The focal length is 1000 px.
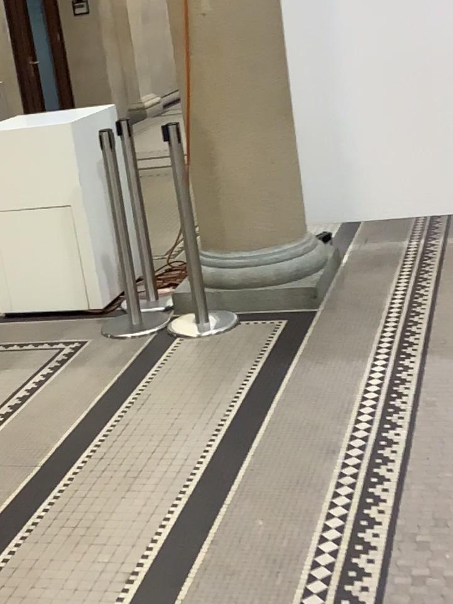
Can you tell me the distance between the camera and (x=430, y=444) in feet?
10.8

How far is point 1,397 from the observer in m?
4.12

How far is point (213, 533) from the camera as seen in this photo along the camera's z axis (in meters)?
2.92

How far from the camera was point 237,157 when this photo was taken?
4.66 m

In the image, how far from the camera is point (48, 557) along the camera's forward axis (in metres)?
2.91

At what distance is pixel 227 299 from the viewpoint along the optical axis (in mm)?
4924

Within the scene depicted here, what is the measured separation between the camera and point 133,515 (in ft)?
10.1

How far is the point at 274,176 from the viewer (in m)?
4.73

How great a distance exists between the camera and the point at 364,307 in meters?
4.65
